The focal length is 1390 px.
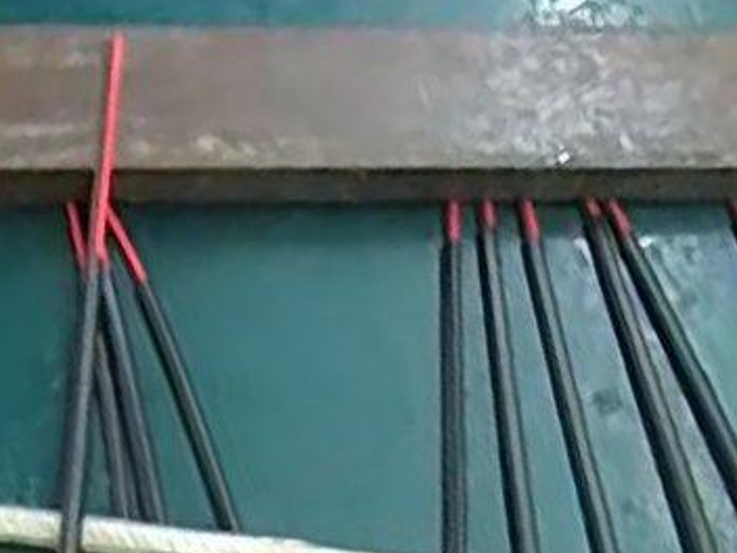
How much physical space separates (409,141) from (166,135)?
49 mm

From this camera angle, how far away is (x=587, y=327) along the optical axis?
0.940 feet

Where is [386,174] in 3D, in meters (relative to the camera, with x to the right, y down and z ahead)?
(0.004, -0.021, 0.286)

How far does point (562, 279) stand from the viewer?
0.291 meters

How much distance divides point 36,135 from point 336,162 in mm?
60

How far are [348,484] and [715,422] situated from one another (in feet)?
0.247

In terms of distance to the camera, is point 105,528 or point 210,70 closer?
point 105,528

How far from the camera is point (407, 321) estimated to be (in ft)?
0.940

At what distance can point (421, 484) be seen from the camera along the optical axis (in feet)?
0.891

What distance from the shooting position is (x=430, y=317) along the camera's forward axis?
0.287 metres

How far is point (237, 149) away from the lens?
0.924 feet

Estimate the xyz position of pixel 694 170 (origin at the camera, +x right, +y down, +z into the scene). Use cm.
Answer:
(6.7, -2.2, 28.4)

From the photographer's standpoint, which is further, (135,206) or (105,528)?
(135,206)

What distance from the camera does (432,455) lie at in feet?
0.900

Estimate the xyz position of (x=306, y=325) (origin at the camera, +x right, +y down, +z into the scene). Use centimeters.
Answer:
(-1.3, 1.0, 29.0)

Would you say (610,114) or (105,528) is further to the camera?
(610,114)

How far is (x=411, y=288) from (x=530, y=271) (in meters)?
0.026

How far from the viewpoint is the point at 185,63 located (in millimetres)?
289

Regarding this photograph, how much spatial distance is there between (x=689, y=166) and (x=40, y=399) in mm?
139

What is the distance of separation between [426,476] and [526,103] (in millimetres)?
79

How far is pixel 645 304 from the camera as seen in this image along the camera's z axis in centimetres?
28.9
